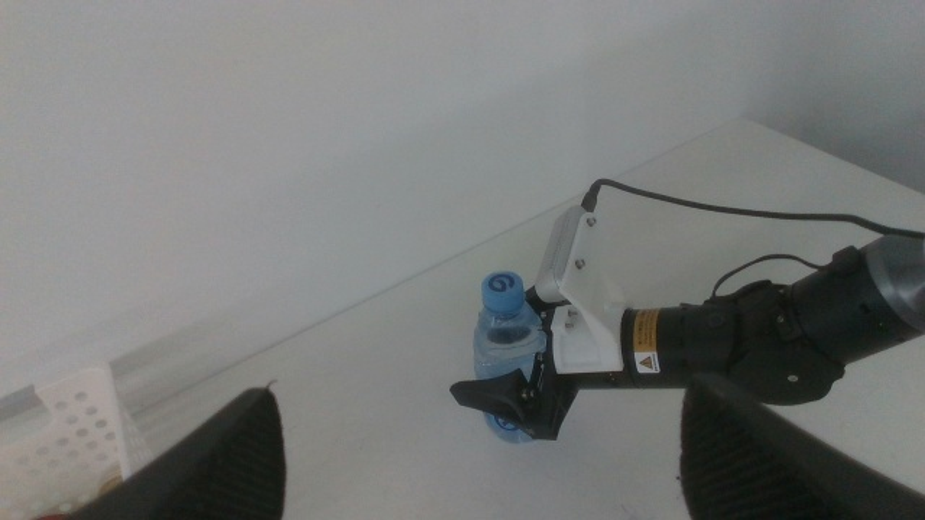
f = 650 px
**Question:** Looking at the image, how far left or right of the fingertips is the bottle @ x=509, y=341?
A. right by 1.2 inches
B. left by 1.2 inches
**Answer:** A

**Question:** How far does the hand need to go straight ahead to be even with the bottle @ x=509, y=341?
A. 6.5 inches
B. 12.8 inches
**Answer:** B

